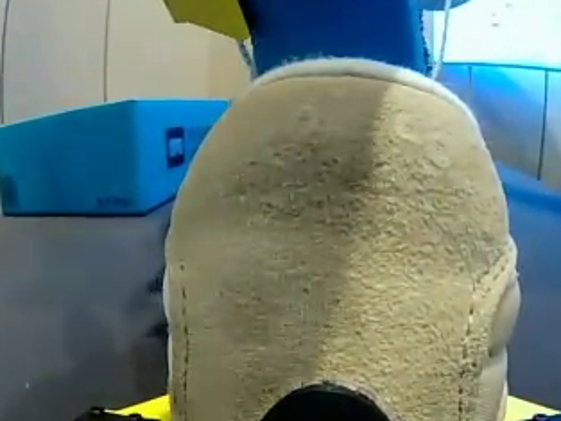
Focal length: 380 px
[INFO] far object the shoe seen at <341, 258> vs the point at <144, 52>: The point at <144, 52>.
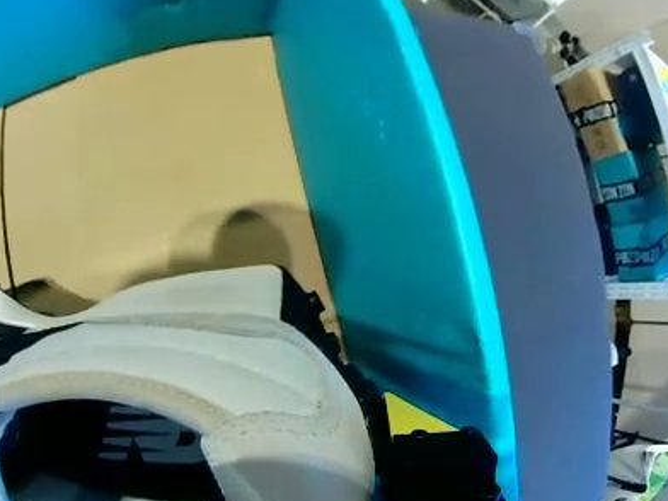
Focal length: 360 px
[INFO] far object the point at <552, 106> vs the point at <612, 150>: The point at <612, 150>.
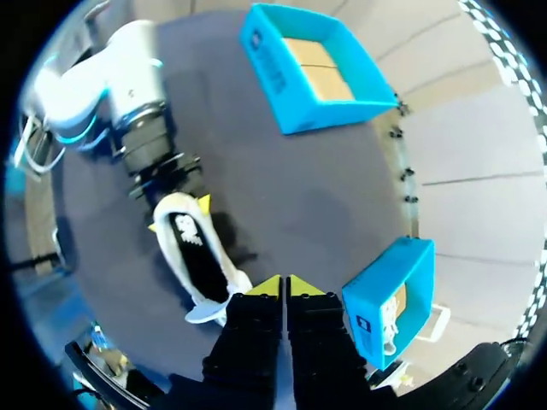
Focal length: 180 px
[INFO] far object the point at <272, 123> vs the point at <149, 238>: The point at <272, 123>.
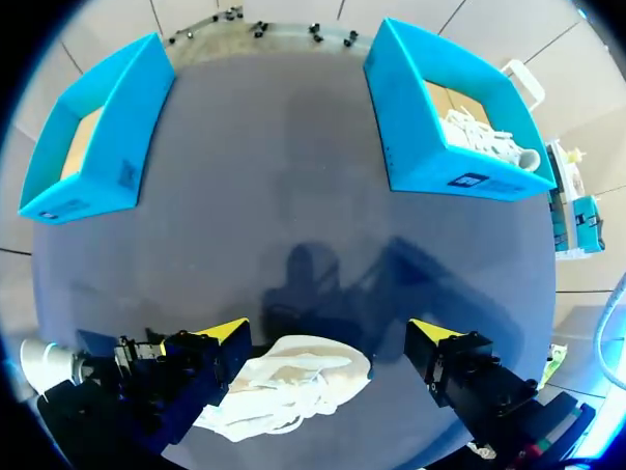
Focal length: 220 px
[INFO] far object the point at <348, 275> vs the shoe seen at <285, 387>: The point at <348, 275>.
